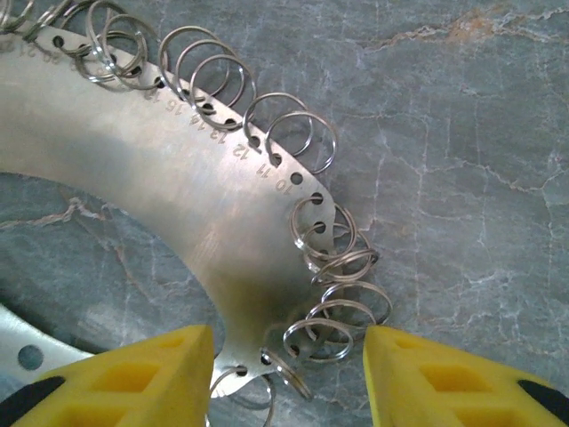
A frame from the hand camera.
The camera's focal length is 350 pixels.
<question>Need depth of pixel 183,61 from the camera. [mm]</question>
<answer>122 millimetres</answer>
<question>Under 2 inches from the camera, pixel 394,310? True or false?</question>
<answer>false</answer>
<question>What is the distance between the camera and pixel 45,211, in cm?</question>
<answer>12.4 centimetres</answer>
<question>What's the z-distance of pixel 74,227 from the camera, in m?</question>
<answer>0.124 metres</answer>
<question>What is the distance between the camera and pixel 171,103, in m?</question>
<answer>0.120 metres</answer>
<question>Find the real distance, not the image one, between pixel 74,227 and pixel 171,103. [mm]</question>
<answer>56 millimetres</answer>
